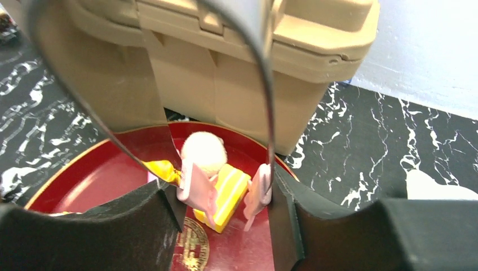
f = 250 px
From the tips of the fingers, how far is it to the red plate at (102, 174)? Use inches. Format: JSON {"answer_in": 8.4}
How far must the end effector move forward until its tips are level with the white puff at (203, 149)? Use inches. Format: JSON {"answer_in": 3.6}
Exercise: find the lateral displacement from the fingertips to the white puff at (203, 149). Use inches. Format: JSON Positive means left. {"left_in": 1.3}
